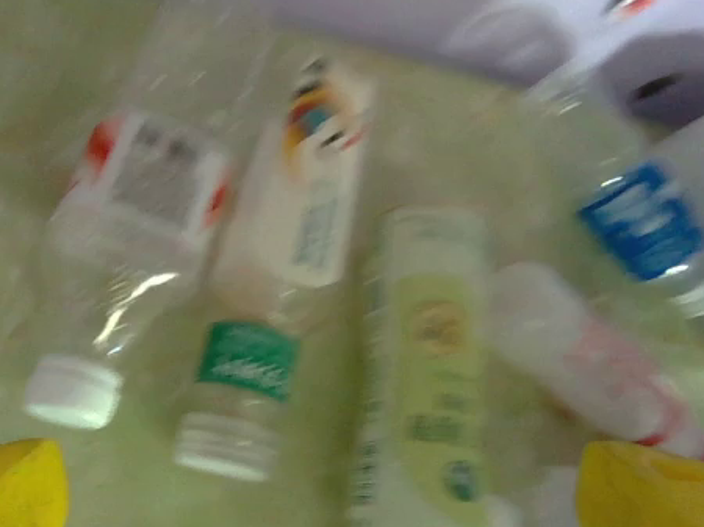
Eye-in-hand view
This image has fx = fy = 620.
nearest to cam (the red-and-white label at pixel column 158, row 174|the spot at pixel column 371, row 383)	The red-and-white label at pixel column 158, row 174
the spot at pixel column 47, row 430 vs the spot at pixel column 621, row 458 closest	The spot at pixel column 621, row 458
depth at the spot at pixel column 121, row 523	9.8 inches
